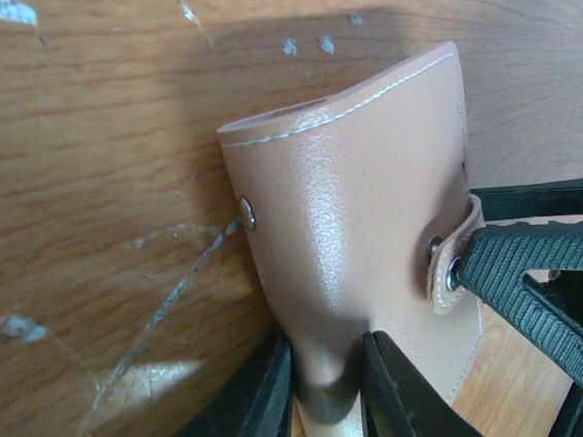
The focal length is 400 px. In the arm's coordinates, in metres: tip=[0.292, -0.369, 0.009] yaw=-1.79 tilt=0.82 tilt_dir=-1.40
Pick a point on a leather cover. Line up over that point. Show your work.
Leather cover: pixel (349, 177)
Going straight down, the gripper lands at: (323, 356)
Offset right in the image ≈ -0.004 m
Offset up in the image ≈ 0.043 m
Image right, in the arm's axes = (cos(yaw), sin(yaw)) = (cos(-1.79), sin(-1.79)) = (-0.217, -0.976)
Image up, in the arm's axes = (-sin(yaw), cos(yaw)) = (0.976, -0.217)
Move = offset right × image right + offset up × image up = -0.004 × (-0.217, -0.976) + 0.043 × (0.976, -0.217) = (0.043, -0.005) m
Target = tip + move = (0.292, -0.369) + (0.043, -0.005) = (0.335, -0.374) m
Distance to move = √(0.043² + (-0.005)²) = 0.043 m
Lined up already (within 0.02 m)? 0.043 ≥ 0.02, so no
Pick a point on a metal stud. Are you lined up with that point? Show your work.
Metal stud: pixel (246, 215)
Going straight down, the gripper lands at: (323, 356)
Offset right in the image ≈ -0.019 m
Offset up in the image ≈ 0.036 m
Image right, in the arm's axes = (cos(yaw), sin(yaw)) = (cos(-1.79), sin(-1.79)) = (-0.217, -0.976)
Image up, in the arm's axes = (-sin(yaw), cos(yaw)) = (0.976, -0.217)
Move = offset right × image right + offset up × image up = -0.019 × (-0.217, -0.976) + 0.036 × (0.976, -0.217) = (0.039, 0.011) m
Target = tip + move = (0.292, -0.369) + (0.039, 0.011) = (0.331, -0.358) m
Distance to move = √(0.039² + 0.011²) = 0.041 m
Lined up (within 0.02 m)? 0.041 ≥ 0.02, so no
